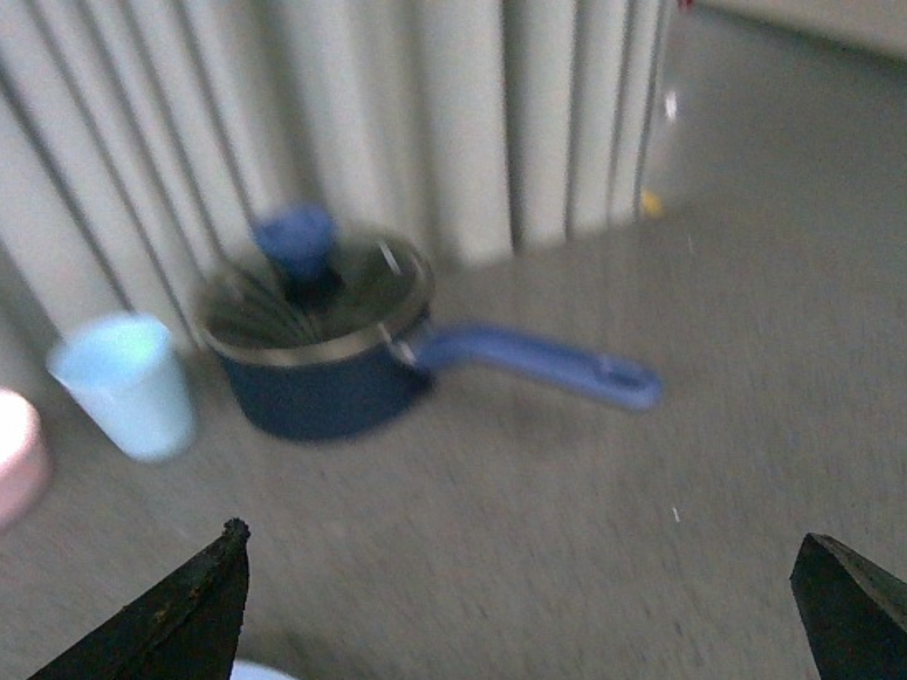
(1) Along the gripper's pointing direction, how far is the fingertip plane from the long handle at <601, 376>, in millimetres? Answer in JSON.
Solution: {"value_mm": 288}
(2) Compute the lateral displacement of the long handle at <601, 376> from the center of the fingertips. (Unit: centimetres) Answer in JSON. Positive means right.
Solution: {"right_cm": 7.6}
